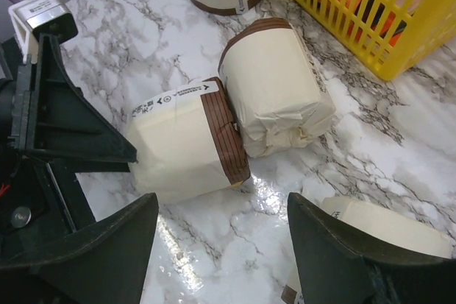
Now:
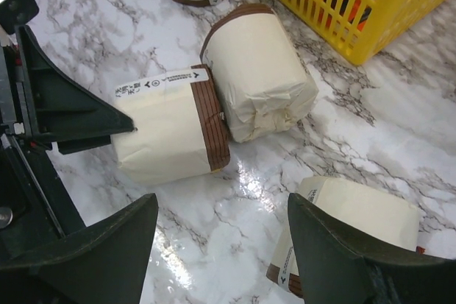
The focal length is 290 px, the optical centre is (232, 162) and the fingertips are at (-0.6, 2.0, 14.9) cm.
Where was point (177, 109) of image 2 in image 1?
[188, 122]
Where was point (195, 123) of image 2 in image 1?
[206, 133]
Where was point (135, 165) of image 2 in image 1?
[151, 183]
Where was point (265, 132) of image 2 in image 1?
[281, 148]
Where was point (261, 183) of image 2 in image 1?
[280, 199]
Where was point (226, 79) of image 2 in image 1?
[237, 96]
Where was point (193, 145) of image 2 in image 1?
[206, 157]
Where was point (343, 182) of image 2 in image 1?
[369, 205]
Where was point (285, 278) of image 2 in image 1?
out of view
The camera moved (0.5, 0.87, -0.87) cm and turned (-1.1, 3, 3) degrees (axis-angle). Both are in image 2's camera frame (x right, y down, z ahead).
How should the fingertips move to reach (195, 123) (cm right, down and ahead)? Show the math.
In image 1: (206, 133)
Lens distortion: small
With the camera's turn undone = (206, 133) rotated by (1.1, -3, -3) degrees = (189, 129)
Disparity in x = 189 - 195 = -6 px, too small to triangulate
Depth by eye ~ 28.4 cm
Right of the camera = (x - centre x) * depth / focal length = (195 - 232) * 28.4 / 290 = -3.6 cm
Down from the camera = (y - centre y) * depth / focal length = (123 - 162) * 28.4 / 290 = -3.8 cm
Offset = (right, down, depth) - fingertips = (-3.6, -3.8, 28.4) - (-0.6, 2.0, 14.9) = (-3.0, -5.8, 13.5) cm
Would the fingertips close on that exact spot? no
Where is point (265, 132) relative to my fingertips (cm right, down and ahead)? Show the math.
In image 1: (281, 148)
Lens distortion: small
With the camera's turn undone = (281, 148) rotated by (1.1, -3, -3) degrees = (265, 140)
Disparity in y = 140 - 132 = 8 px, too small to triangulate
Depth by eye ~ 35.3 cm
Right of the camera = (x - centre x) * depth / focal length = (265 - 232) * 35.3 / 290 = 4.0 cm
Down from the camera = (y - centre y) * depth / focal length = (132 - 162) * 35.3 / 290 = -3.7 cm
Offset = (right, down, depth) - fingertips = (4.0, -3.7, 35.3) - (-0.6, 2.0, 14.9) = (4.6, -5.7, 20.4) cm
Would the fingertips close on that exact spot? no
